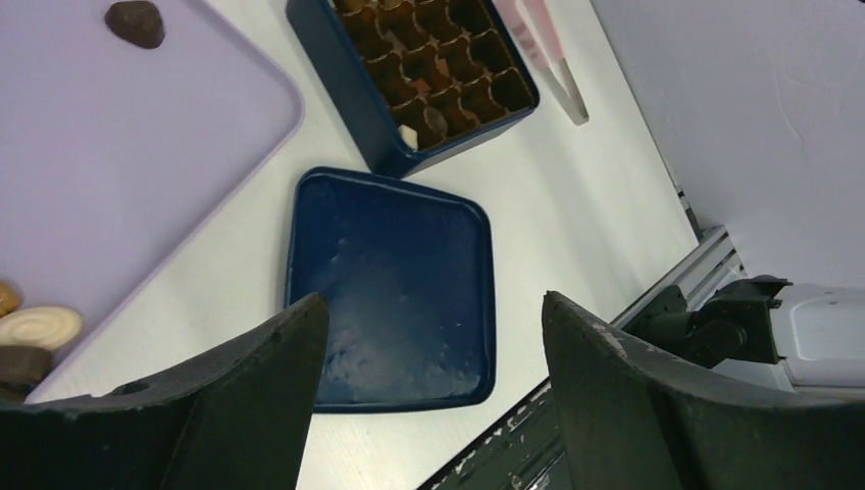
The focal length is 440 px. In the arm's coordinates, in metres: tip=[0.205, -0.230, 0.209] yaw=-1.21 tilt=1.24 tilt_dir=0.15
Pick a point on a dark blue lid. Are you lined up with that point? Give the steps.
Dark blue lid: pixel (392, 245)
Where the gripper would land if lowered straight down: (291, 344)
Error right in the picture ≈ 0.076 m
Error up in the picture ≈ 0.086 m
Picture right, in the arm's axes = (cos(yaw), sin(yaw)) = (cos(-1.21), sin(-1.21)) = (0.353, -0.936)
Picture up, in the arm's axes = (-sin(yaw), cos(yaw)) = (0.936, 0.353)
Move = error right × picture right + error up × picture up = 0.076 × (0.353, -0.936) + 0.086 × (0.936, 0.353) = (0.107, -0.041) m
Goal = tip + move = (0.205, -0.230) + (0.107, -0.041) = (0.312, -0.271) m
Distance to move = √(0.107² + (-0.041)²) = 0.115 m
Lined up (within 0.02 m)? 0.115 ≥ 0.02, so no
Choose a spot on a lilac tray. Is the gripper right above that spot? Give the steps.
Lilac tray: pixel (139, 130)
Where the gripper would land if lowered straight down: (291, 344)
Error right in the picture ≈ -0.115 m
Error up in the picture ≈ 0.135 m
Picture right, in the arm's axes = (cos(yaw), sin(yaw)) = (cos(-1.21), sin(-1.21)) = (0.353, -0.936)
Picture up, in the arm's axes = (-sin(yaw), cos(yaw)) = (0.936, 0.353)
Move = error right × picture right + error up × picture up = -0.115 × (0.353, -0.936) + 0.135 × (0.936, 0.353) = (0.086, 0.155) m
Goal = tip + move = (0.205, -0.230) + (0.086, 0.155) = (0.291, -0.075) m
Distance to move = √(0.086² + 0.155²) = 0.177 m
Lined up (within 0.02 m)? 0.177 ≥ 0.02, so no
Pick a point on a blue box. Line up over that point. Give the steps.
Blue box: pixel (446, 38)
Where the gripper would land if lowered straight down: (291, 344)
Error right in the picture ≈ 0.111 m
Error up in the picture ≈ 0.292 m
Picture right, in the arm's axes = (cos(yaw), sin(yaw)) = (cos(-1.21), sin(-1.21)) = (0.353, -0.936)
Picture up, in the arm's axes = (-sin(yaw), cos(yaw)) = (0.936, 0.353)
Move = error right × picture right + error up × picture up = 0.111 × (0.353, -0.936) + 0.292 × (0.936, 0.353) = (0.312, -0.001) m
Goal = tip + move = (0.205, -0.230) + (0.312, -0.001) = (0.517, -0.231) m
Distance to move = √(0.312² + (-0.001)²) = 0.312 m
Already lined up (within 0.02 m)? 0.312 ≥ 0.02, so no
